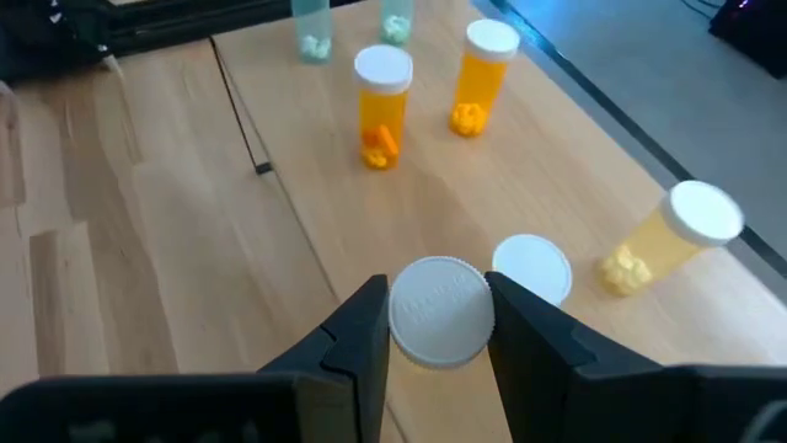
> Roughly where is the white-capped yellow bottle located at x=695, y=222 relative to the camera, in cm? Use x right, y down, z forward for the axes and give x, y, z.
(10.8, 0.0, 14.4)
